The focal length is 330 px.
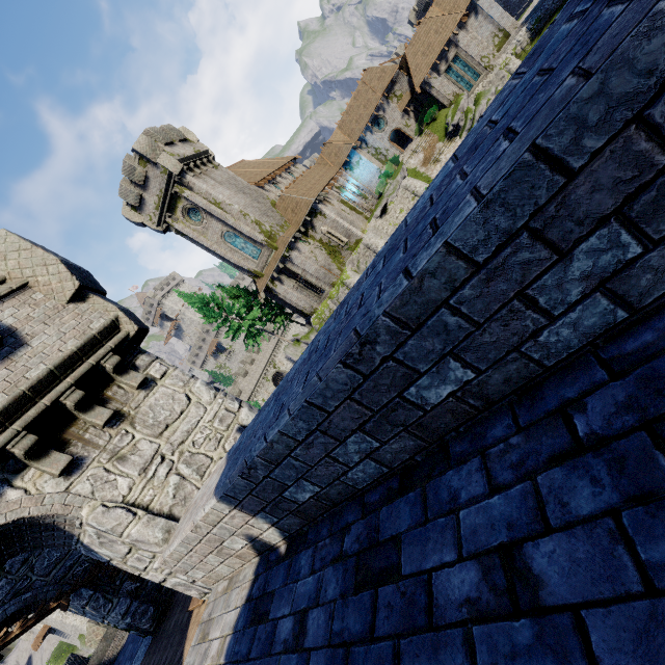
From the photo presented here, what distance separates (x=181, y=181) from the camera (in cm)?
2855

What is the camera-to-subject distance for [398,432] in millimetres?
2381

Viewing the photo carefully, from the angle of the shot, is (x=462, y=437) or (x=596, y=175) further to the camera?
(x=462, y=437)

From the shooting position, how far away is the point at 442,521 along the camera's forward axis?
6.61 feet

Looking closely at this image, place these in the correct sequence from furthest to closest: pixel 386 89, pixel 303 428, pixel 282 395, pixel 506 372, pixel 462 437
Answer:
pixel 386 89 → pixel 282 395 → pixel 303 428 → pixel 462 437 → pixel 506 372

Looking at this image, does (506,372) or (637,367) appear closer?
(637,367)

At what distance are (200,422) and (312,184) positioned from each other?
32.7 metres

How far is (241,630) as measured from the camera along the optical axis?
3723mm

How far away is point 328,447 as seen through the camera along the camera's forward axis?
264cm

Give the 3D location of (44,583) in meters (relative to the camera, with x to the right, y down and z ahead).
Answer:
(-8.69, 7.56, 10.02)

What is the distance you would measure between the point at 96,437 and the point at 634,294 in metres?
7.69

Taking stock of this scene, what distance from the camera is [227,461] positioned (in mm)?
4227

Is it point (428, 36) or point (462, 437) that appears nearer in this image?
point (462, 437)

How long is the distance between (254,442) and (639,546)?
269 cm

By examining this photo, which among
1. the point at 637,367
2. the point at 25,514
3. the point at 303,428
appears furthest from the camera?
the point at 25,514

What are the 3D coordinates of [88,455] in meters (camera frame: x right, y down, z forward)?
(-4.34, 2.19, 5.92)

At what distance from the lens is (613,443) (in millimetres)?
1413

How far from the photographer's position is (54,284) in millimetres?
6949

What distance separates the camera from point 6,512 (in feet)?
16.1

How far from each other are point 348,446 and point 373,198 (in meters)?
43.0

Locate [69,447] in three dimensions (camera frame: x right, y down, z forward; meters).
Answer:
(-4.64, 2.02, 5.85)

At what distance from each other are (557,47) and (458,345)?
1.39m

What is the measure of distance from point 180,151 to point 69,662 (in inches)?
1354
